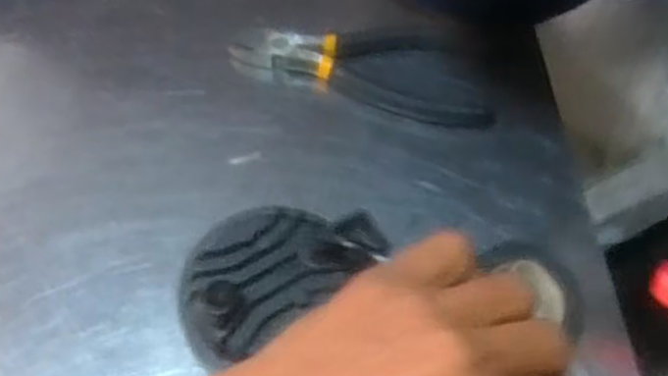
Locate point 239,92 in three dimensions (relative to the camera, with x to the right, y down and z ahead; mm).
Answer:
(-52, -53, 393)

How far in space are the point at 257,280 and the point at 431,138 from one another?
139mm

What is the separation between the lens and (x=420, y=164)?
1.209 ft

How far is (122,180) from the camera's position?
355 millimetres

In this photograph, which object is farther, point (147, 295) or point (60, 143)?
point (60, 143)

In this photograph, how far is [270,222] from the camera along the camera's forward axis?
303 mm

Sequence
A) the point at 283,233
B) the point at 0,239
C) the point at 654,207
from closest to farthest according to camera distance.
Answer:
1. the point at 283,233
2. the point at 0,239
3. the point at 654,207

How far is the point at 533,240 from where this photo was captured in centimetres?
33.6

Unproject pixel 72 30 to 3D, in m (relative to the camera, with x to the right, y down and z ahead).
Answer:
(-0.151, -0.090, 0.414)

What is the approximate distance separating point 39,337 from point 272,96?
17.0 cm

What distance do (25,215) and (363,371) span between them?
208 millimetres

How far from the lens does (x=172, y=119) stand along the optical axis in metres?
0.38

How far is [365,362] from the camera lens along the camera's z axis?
8.54 inches

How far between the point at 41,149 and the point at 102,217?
5.4cm

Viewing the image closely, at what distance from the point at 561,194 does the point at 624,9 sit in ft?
0.48

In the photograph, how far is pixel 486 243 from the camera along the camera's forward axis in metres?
0.34

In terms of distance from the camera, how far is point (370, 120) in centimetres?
38.2

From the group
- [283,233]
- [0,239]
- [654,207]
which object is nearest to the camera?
[283,233]

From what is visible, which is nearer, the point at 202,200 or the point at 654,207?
the point at 202,200

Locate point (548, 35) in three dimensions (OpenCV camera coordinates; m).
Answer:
(0.139, -0.098, 0.447)

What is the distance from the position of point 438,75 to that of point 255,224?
158 millimetres

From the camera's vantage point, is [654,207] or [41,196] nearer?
[41,196]

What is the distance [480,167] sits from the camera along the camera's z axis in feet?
1.20
